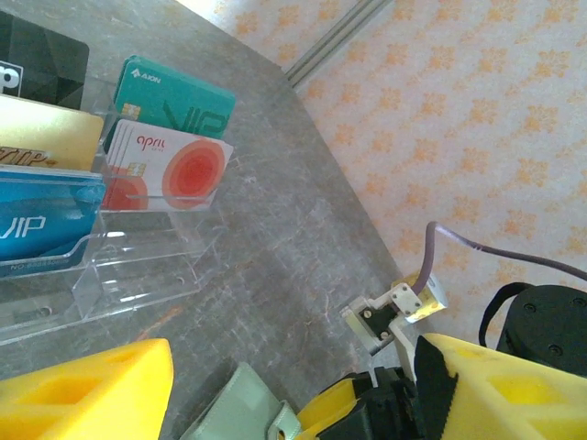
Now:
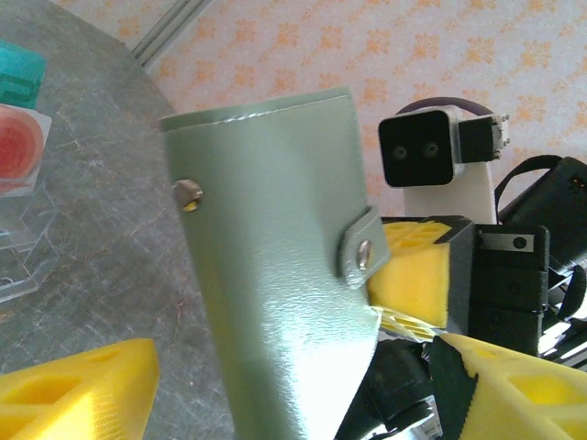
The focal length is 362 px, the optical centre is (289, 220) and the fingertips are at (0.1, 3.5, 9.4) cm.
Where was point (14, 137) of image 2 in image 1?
[204, 162]
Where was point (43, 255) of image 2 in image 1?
[205, 260]
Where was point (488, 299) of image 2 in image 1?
out of view
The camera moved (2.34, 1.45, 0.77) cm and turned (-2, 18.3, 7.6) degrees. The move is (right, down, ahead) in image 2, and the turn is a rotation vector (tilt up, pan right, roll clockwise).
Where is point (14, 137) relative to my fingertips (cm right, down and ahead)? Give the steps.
Same point in image 1: (204, 162)
Lens distortion: too large to triangulate
Depth by eye ≈ 21.4 cm
Right of the camera ≈ -16.5 cm
Down from the camera ≈ -5.0 cm
From the fingertips = (right, down, depth) - fingertips = (-16.5, -5.0, 21.4) - (0.1, 3.5, 9.4) = (-16.6, -8.5, 12.0) cm
Between the fingers? no
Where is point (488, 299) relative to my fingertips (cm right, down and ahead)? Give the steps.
Same point in image 1: out of view, so can't triangulate
Depth by eye ≈ 17.9 cm
Right of the camera ≈ 10.0 cm
Down from the camera ≈ 3.9 cm
From the fingertips = (right, down, depth) - fingertips = (10.0, 3.9, 17.9) - (0.1, 3.5, 9.4) = (9.9, 0.4, 8.5) cm
Between the fingers? no
